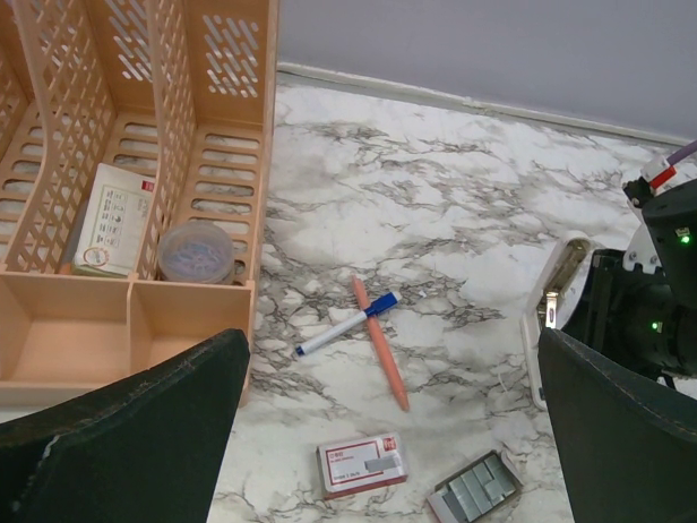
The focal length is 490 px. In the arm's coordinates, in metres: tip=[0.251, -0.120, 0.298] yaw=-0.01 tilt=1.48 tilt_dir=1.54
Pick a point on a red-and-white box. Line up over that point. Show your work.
Red-and-white box: pixel (362, 463)
Where the gripper would land: (301, 507)
Error right in the picture ≈ 0.043 m
Error up in the picture ≈ 0.031 m
Picture right, in the arm's axes = (cos(yaw), sin(yaw)) = (cos(-0.01), sin(-0.01)) = (1.000, -0.010)
Picture up, in the arm's axes = (-sin(yaw), cos(yaw)) = (0.010, 1.000)
Move = error right * picture right + error up * picture up = 0.043 * (1.000, -0.010) + 0.031 * (0.010, 1.000) = (0.043, 0.031) m
Goal = tip + move = (0.251, -0.120) + (0.043, 0.031) = (0.294, -0.089) m
Distance to move = sqrt(0.043^2 + 0.031^2) = 0.053 m
Lined up before moving (within 0.02 m)? 0.053 >= 0.02, so no
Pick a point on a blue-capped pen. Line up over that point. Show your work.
Blue-capped pen: pixel (385, 302)
Where the gripper would land: (301, 507)
Error right in the picture ≈ 0.054 m
Error up in the picture ≈ 0.177 m
Picture right, in the arm's axes = (cos(yaw), sin(yaw)) = (cos(-0.01), sin(-0.01)) = (1.000, -0.010)
Picture up, in the arm's axes = (-sin(yaw), cos(yaw)) = (0.010, 1.000)
Move = error right * picture right + error up * picture up = 0.054 * (1.000, -0.010) + 0.177 * (0.010, 1.000) = (0.056, 0.176) m
Goal = tip + move = (0.251, -0.120) + (0.056, 0.176) = (0.307, 0.056) m
Distance to move = sqrt(0.056^2 + 0.176^2) = 0.185 m
Lined up before moving (within 0.02 m)? 0.185 >= 0.02, so no
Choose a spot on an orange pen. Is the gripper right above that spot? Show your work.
Orange pen: pixel (379, 340)
Where the gripper would land: (301, 507)
Error right in the picture ≈ 0.053 m
Error up in the picture ≈ 0.145 m
Picture right, in the arm's axes = (cos(yaw), sin(yaw)) = (cos(-0.01), sin(-0.01)) = (1.000, -0.010)
Picture up, in the arm's axes = (-sin(yaw), cos(yaw)) = (0.010, 1.000)
Move = error right * picture right + error up * picture up = 0.053 * (1.000, -0.010) + 0.145 * (0.010, 1.000) = (0.054, 0.144) m
Goal = tip + move = (0.251, -0.120) + (0.054, 0.144) = (0.305, 0.024) m
Distance to move = sqrt(0.054^2 + 0.144^2) = 0.154 m
Lined up (within 0.02 m)? 0.154 >= 0.02, so no
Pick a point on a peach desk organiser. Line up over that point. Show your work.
Peach desk organiser: pixel (79, 84)
Where the gripper would land: (301, 507)
Error right in the picture ≈ -0.240 m
Error up in the picture ≈ 0.313 m
Picture right, in the arm's axes = (cos(yaw), sin(yaw)) = (cos(-0.01), sin(-0.01)) = (1.000, -0.010)
Picture up, in the arm's axes = (-sin(yaw), cos(yaw)) = (0.010, 1.000)
Move = error right * picture right + error up * picture up = -0.240 * (1.000, -0.010) + 0.313 * (0.010, 1.000) = (-0.237, 0.315) m
Goal = tip + move = (0.251, -0.120) + (-0.237, 0.315) = (0.014, 0.195) m
Distance to move = sqrt((-0.237)^2 + 0.315^2) = 0.394 m
Lined up before moving (within 0.02 m)? 0.394 >= 0.02, so no
